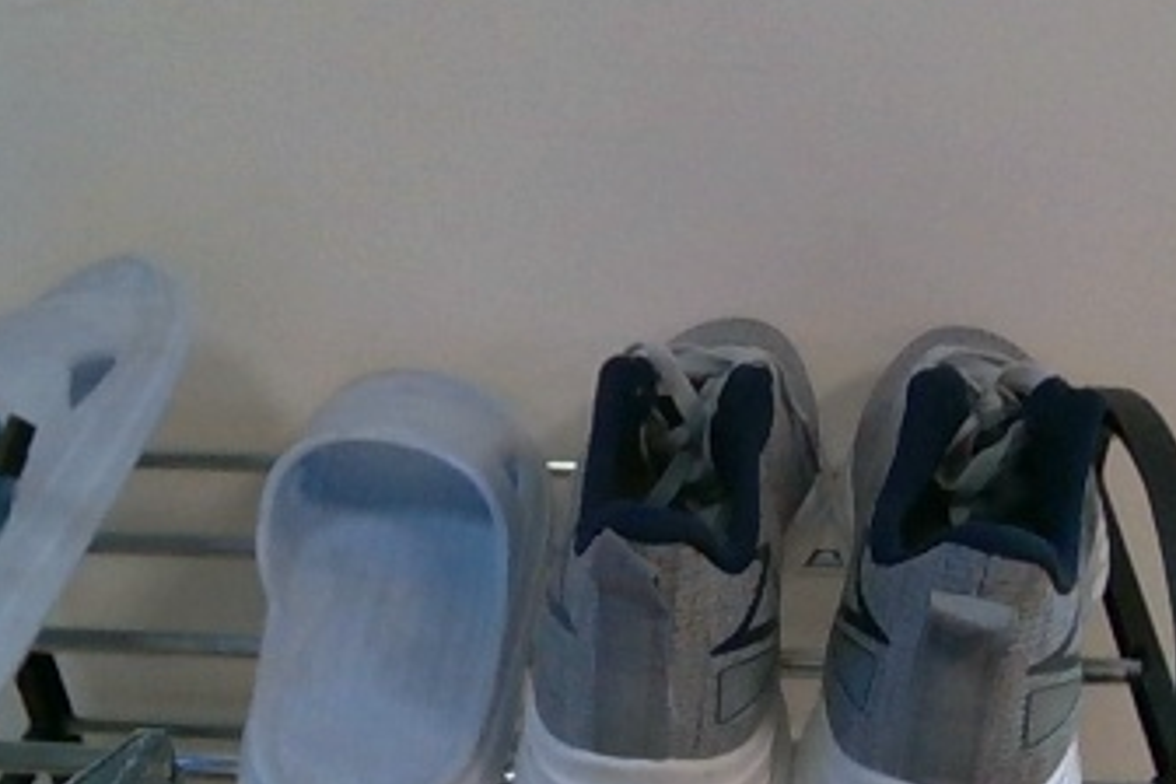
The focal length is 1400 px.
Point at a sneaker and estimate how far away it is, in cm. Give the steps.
Pixel: (652, 761)
Opposite edges: (550, 588), (779, 614)
Size in the image = sqrt((779 - 550)^2 + (614 - 588)^2) = 230 px
Actual size: about 6.9 cm
Depth = focal length * actual size / size in the image = 1400 * 6.9 / 230 = 42.0 cm
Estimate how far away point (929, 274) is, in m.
0.56
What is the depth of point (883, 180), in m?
0.54
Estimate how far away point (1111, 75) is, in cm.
51.1
